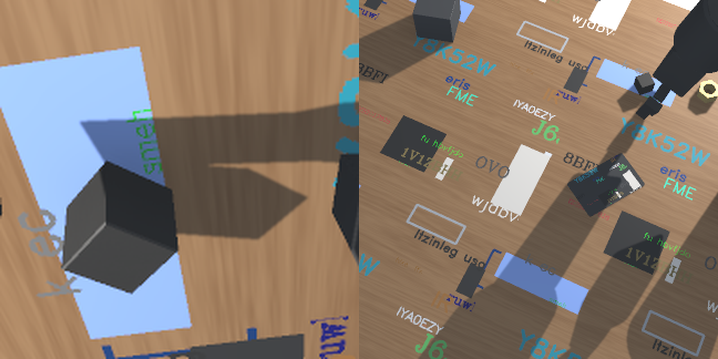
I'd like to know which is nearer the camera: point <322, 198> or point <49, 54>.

point <49, 54>

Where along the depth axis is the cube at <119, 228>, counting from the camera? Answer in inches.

5.0

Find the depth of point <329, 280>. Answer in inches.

7.2

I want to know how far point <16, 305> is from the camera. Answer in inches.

7.1

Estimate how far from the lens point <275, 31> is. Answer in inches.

4.6

